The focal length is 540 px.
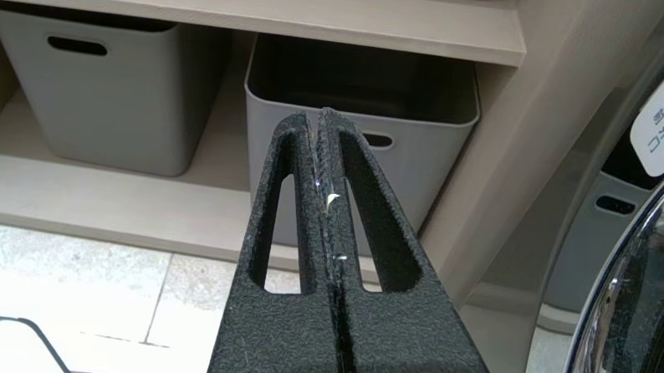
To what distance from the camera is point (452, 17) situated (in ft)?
1.704

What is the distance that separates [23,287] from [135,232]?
0.576 ft

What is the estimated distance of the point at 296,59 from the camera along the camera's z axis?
0.813 meters

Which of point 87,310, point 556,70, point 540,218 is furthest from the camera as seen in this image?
point 87,310

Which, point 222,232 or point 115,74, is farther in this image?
point 222,232

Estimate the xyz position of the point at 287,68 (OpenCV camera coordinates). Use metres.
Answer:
(-0.068, -0.177, 0.811)

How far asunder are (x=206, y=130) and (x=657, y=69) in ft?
2.387

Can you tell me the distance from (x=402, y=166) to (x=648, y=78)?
353 mm

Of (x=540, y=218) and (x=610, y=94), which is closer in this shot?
(x=610, y=94)

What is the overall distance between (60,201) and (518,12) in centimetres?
68.7

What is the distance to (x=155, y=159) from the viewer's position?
829mm

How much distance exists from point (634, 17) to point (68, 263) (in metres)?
0.757

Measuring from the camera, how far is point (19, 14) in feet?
2.008

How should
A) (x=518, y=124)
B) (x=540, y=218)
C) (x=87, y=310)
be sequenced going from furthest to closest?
1. (x=87, y=310)
2. (x=540, y=218)
3. (x=518, y=124)

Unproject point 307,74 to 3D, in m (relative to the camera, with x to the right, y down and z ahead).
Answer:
(-0.038, -0.171, 0.824)

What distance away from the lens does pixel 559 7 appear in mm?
445

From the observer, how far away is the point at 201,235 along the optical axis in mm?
815

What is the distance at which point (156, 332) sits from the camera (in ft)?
2.473

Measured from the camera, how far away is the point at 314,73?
82.5 cm

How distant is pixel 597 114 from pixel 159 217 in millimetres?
604

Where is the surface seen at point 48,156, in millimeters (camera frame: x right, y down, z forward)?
(-466, -47, 850)

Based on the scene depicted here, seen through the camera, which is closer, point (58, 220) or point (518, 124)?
point (518, 124)

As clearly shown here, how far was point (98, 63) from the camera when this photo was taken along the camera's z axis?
2.181ft
